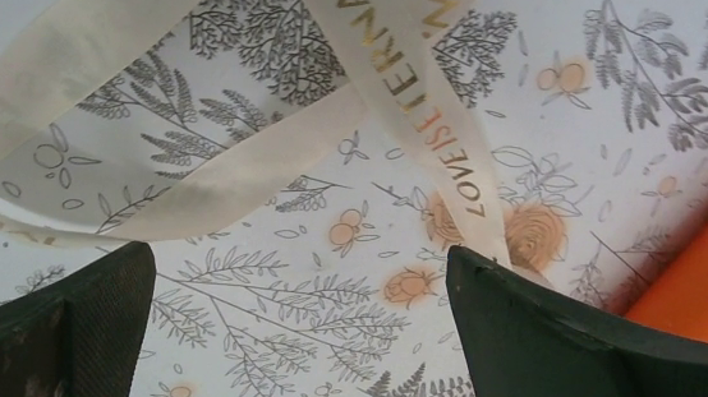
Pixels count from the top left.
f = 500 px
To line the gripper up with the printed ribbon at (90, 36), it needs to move 61 mm to the left.
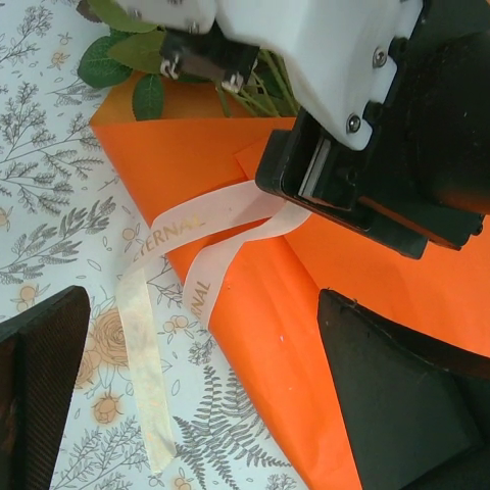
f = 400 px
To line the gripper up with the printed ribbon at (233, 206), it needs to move 18 mm to the right.
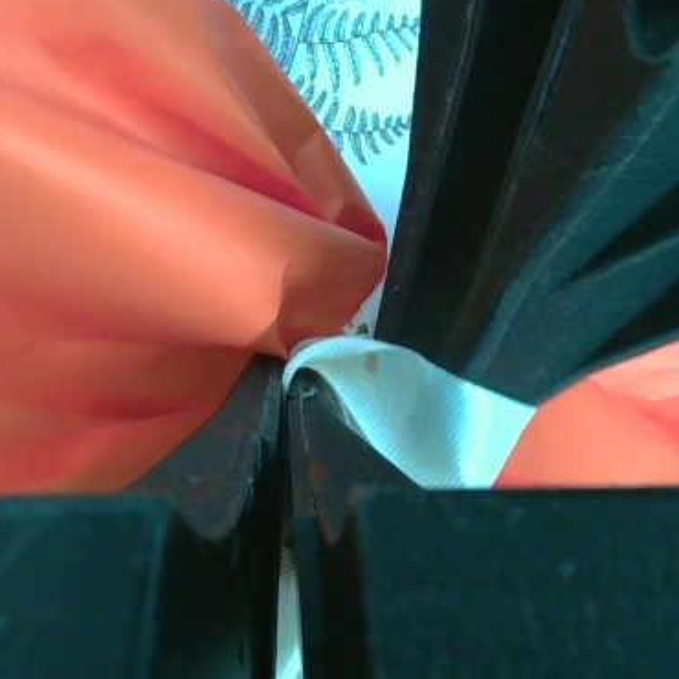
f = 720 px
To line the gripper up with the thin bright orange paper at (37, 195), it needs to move 41 mm to the left.
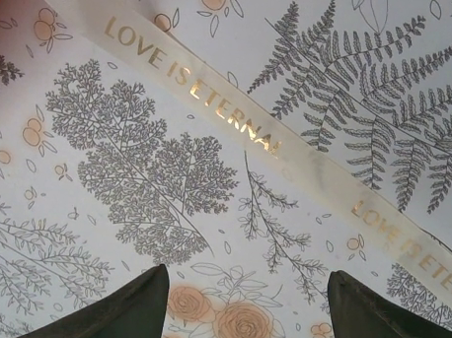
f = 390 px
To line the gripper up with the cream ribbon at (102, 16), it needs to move 78 mm to the left.
